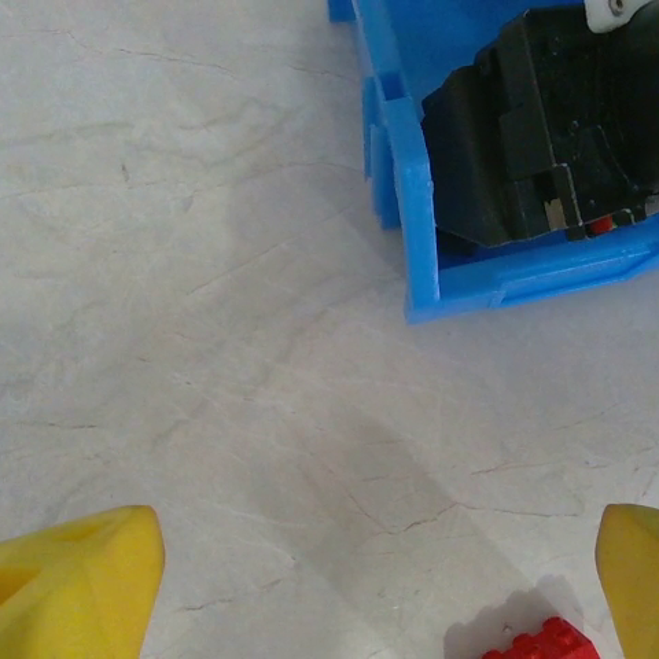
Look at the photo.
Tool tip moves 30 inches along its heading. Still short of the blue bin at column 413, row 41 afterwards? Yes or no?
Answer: no
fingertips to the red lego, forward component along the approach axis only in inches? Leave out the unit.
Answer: 3.1
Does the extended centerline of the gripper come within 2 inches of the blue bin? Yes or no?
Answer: no
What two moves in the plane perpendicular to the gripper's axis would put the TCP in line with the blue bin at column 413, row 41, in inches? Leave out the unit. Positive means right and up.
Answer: (0.9, 3.4)
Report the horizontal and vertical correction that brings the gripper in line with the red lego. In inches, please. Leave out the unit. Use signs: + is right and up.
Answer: (3.1, -5.7)
